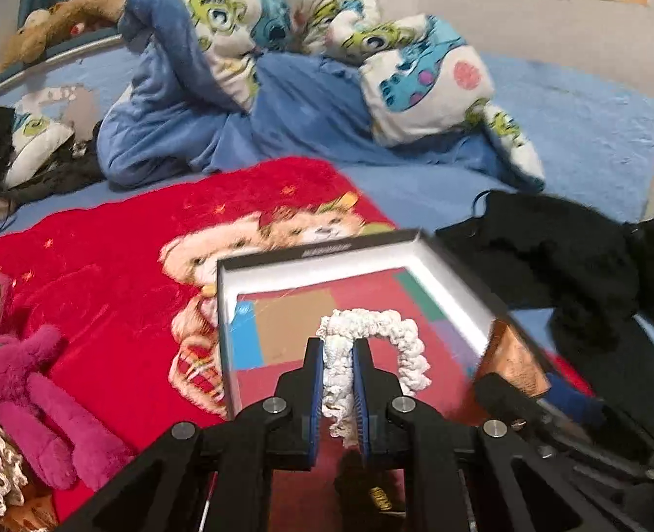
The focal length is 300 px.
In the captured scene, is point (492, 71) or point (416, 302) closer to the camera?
point (416, 302)

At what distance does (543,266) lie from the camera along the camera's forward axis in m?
0.302

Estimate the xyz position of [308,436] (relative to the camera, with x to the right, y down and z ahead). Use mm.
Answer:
(-5, 44, 68)

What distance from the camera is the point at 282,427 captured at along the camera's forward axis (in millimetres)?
72

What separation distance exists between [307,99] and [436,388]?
69.5 centimetres

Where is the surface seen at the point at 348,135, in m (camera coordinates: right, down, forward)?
(0.051, -0.325, 0.695)

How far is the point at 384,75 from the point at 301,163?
33.5 centimetres

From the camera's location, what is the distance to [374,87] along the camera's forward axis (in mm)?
642

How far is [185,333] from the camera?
22.8 centimetres

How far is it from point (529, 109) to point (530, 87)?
0.072m

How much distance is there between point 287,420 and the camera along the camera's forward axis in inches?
2.88

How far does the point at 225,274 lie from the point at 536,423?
0.838ft

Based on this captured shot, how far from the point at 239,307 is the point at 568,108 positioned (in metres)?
0.896

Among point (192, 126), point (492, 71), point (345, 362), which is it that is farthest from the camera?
point (492, 71)

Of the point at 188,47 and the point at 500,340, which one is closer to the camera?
the point at 500,340

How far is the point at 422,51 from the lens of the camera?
58.8 cm

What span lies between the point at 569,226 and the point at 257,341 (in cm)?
39.5

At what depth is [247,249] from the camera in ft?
1.115

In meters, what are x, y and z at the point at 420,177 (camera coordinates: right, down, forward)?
(0.204, -0.195, 0.615)

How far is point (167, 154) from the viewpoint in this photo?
564mm

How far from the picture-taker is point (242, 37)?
540 millimetres

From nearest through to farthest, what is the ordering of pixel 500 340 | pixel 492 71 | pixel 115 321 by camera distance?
pixel 500 340
pixel 115 321
pixel 492 71

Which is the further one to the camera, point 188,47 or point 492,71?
point 492,71
